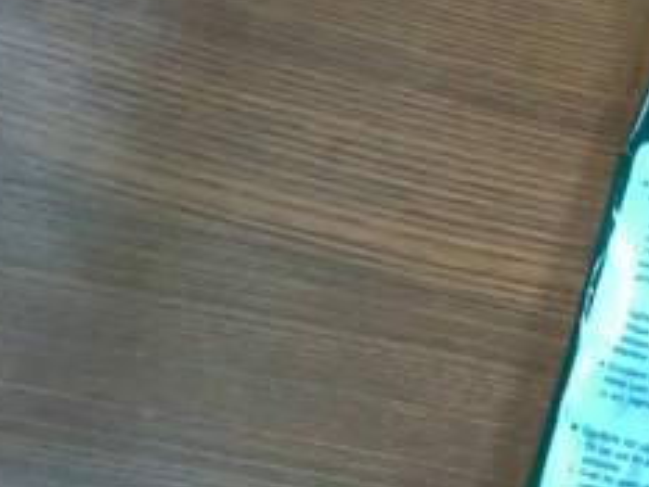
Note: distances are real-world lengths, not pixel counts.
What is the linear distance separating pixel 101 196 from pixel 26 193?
0.79 inches

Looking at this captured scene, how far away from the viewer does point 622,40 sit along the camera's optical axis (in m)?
0.245

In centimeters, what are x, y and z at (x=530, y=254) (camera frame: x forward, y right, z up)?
(24.5, 5.7, -0.3)

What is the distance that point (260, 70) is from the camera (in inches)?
9.95

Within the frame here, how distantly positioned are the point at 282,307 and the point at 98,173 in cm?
6.1

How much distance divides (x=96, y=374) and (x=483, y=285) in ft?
0.353

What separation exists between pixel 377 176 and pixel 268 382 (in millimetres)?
63

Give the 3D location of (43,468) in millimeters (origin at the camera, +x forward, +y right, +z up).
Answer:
(254, -75, -61)

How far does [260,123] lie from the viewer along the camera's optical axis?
252mm

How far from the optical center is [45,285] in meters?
0.255

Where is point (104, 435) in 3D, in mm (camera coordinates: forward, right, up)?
(253, -59, -52)

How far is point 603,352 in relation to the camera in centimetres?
22.9

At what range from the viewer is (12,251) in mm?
256

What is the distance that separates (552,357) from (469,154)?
0.061 metres

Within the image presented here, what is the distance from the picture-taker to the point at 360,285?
0.248 meters

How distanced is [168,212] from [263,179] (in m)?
0.027

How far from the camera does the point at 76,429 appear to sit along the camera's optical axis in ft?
0.831

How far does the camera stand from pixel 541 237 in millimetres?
245
